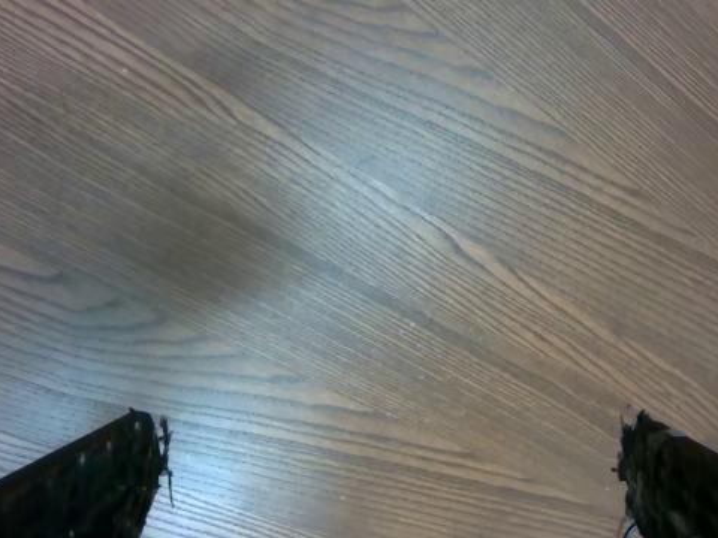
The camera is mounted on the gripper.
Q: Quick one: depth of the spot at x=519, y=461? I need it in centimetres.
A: Estimated at 44.6 centimetres.
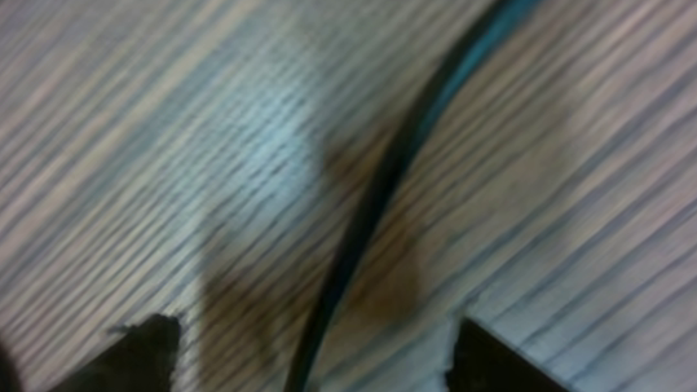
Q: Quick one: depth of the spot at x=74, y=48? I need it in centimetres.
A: Estimated at 11.4 centimetres.
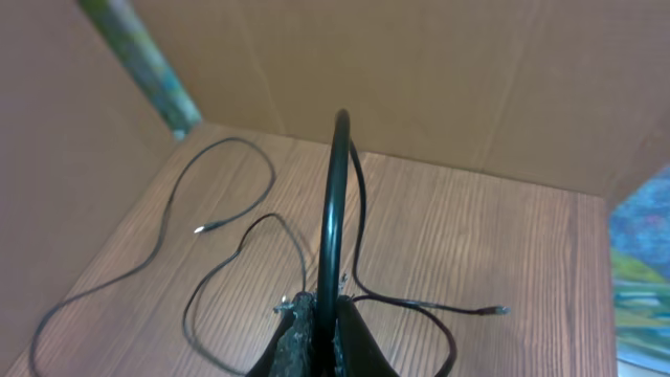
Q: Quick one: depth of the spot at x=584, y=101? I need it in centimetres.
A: Estimated at 40.6 centimetres.
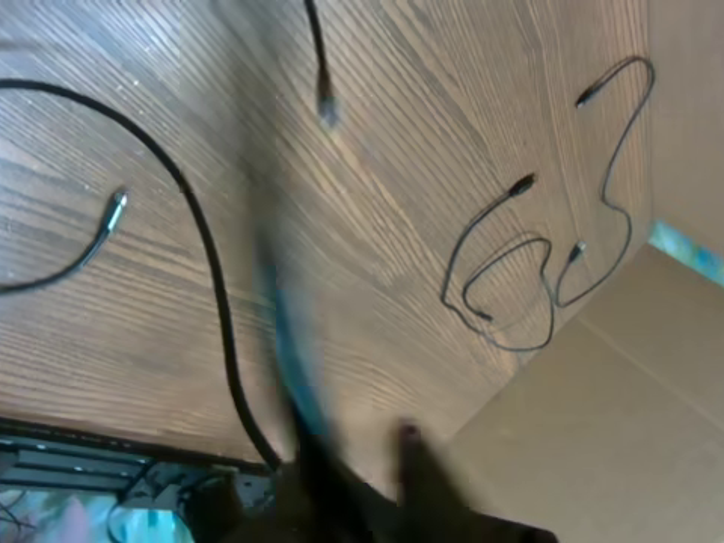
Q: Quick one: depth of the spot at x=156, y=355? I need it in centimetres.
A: Estimated at 46.0 centimetres.
